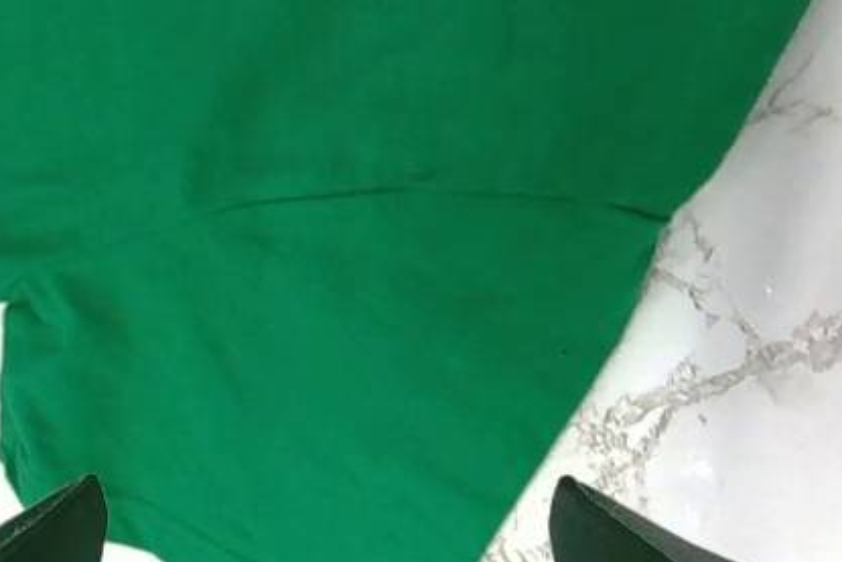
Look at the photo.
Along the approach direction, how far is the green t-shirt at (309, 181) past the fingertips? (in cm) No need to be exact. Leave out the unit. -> 9
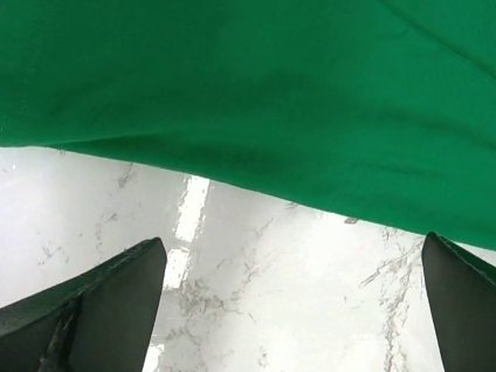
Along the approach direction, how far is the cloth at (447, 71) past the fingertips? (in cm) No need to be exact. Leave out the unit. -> 16
